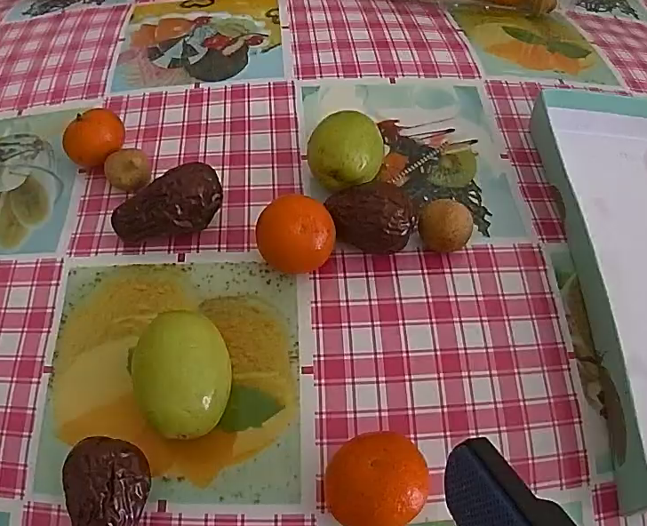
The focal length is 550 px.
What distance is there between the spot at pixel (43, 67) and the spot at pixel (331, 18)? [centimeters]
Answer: ~21.4 centimeters
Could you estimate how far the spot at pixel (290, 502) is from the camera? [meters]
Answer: ~0.201 meters
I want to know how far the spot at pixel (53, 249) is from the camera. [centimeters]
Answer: ~26.0 centimeters
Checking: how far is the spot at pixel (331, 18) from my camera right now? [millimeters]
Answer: ~373 millimeters
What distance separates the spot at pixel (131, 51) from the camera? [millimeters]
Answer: ~346 millimeters
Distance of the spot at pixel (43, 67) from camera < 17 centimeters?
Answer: no
